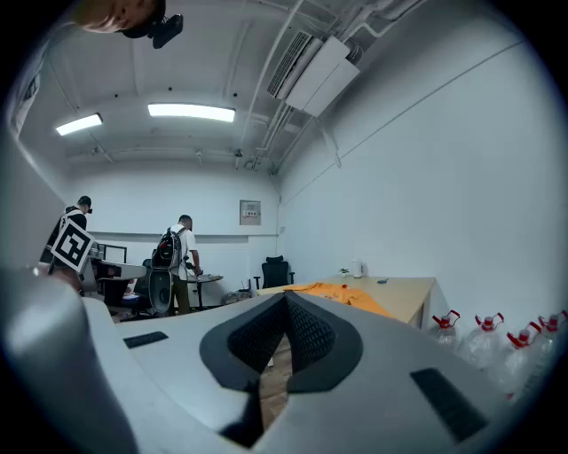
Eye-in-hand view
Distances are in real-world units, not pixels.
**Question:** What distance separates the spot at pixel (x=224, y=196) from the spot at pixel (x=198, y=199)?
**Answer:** around 0.51 m

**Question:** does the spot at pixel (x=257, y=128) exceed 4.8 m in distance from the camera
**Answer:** no

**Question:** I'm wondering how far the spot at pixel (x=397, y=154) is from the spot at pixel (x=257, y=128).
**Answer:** around 2.24 m

